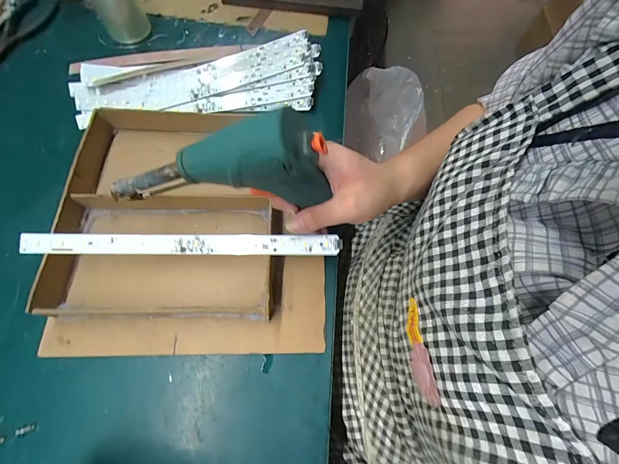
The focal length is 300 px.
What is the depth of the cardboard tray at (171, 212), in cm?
31.4
